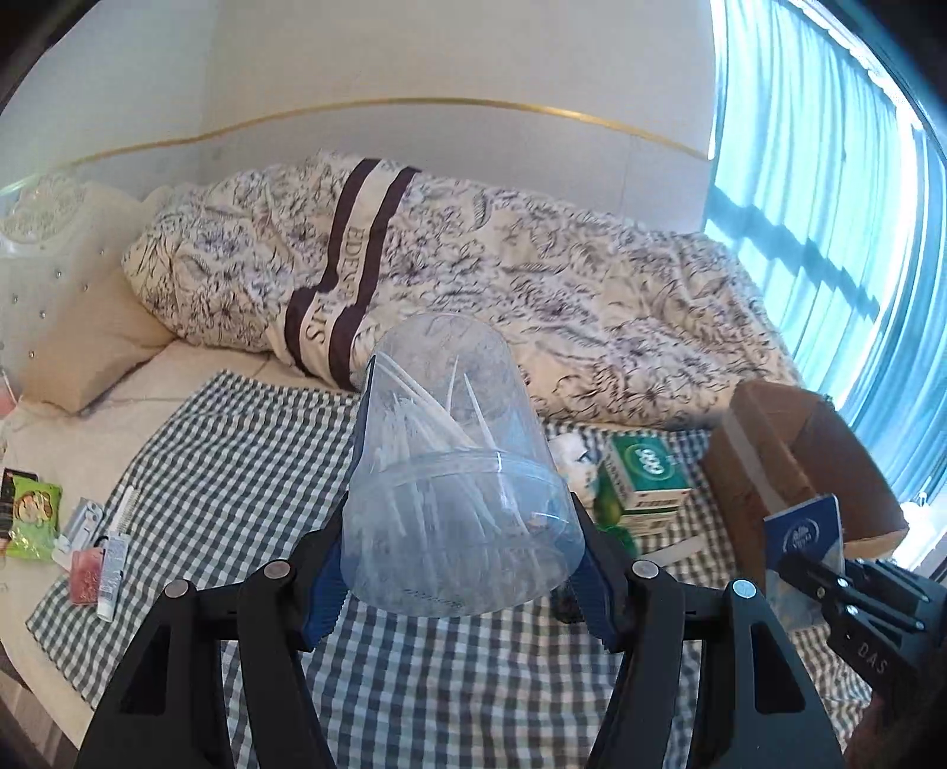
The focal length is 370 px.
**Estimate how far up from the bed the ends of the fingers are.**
215 millimetres

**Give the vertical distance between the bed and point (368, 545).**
242 millimetres

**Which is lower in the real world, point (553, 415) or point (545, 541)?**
point (553, 415)

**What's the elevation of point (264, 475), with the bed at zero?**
0 millimetres

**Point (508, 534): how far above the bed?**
251 millimetres

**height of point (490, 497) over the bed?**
256 millimetres

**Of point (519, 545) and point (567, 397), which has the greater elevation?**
point (519, 545)

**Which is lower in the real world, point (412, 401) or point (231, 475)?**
point (231, 475)

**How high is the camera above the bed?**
319 millimetres

